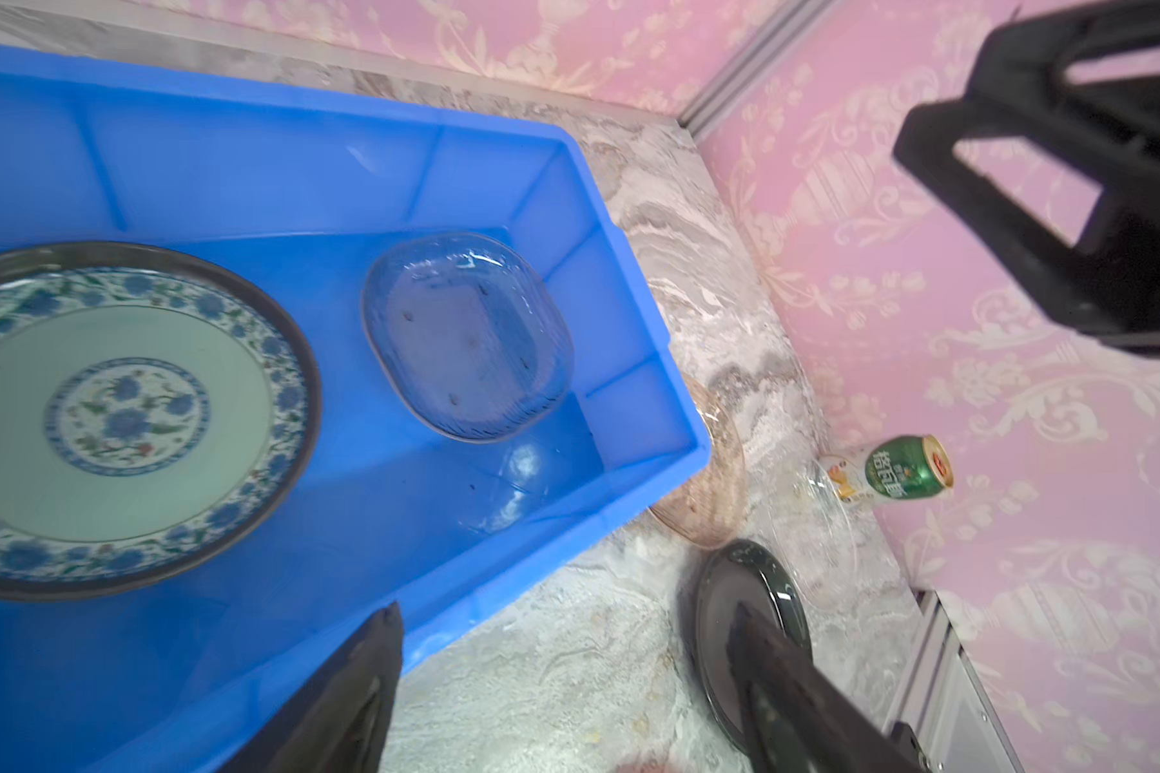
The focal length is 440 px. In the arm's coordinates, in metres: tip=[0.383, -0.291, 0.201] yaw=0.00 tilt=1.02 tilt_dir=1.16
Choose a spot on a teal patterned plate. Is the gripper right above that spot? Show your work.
Teal patterned plate: pixel (119, 415)
Spot straight below the gripper: (430, 616)
Offset right in the picture ≈ -0.125 m
Offset up in the picture ≈ 0.076 m
Picture right, in the arm's axes = (cos(yaw), sin(yaw)) = (cos(0.00), sin(0.00)) = (1.000, 0.000)
Picture up, in the arm's axes = (-sin(yaw), cos(yaw)) = (0.000, 1.000)
Move = offset right × picture right + offset up × picture up = -0.125 × (1.000, 0.000) + 0.076 × (0.000, 1.000) = (-0.125, 0.076) m
New position = tip + move = (0.383, -0.291) + (-0.125, 0.076) = (0.258, -0.215) m
Distance to move = √((-0.125)² + 0.076²) = 0.146 m
Lined up (within 0.02 m)? 0.146 ≥ 0.02, so no
